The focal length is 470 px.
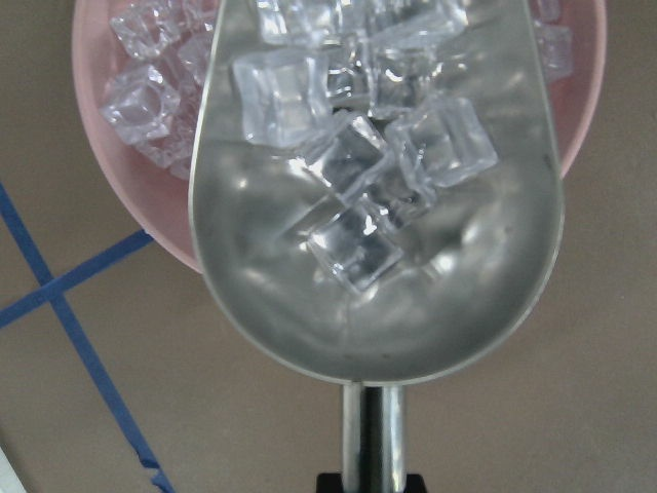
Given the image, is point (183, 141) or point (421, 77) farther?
point (183, 141)

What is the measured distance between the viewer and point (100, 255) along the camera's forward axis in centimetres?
28.5

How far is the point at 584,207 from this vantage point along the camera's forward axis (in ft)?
0.882

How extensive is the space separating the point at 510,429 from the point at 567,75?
7.76 inches

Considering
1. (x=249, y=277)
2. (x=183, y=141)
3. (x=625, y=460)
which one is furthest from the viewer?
(x=625, y=460)

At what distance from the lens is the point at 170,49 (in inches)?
8.43

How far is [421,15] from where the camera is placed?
151 mm

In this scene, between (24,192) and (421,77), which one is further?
(24,192)

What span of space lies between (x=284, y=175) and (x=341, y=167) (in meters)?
0.018

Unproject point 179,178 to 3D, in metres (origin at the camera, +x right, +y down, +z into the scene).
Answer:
(-0.069, -0.030, 0.217)

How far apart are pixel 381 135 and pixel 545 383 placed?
202mm

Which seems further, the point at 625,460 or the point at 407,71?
the point at 625,460

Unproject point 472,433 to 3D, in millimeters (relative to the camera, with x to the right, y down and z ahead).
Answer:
(84, 111, 278)

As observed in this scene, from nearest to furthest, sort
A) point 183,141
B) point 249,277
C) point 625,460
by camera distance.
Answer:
point 249,277, point 183,141, point 625,460

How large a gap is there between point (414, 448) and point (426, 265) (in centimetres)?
17.7

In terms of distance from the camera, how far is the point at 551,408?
27.5 centimetres

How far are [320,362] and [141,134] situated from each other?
0.130 metres

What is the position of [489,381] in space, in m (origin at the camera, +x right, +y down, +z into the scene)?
(0.093, 0.079, 0.276)

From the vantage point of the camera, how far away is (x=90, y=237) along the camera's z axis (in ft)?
0.935

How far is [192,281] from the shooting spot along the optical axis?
28.3cm

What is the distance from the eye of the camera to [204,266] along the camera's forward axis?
0.139m

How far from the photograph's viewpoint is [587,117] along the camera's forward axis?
0.590 ft
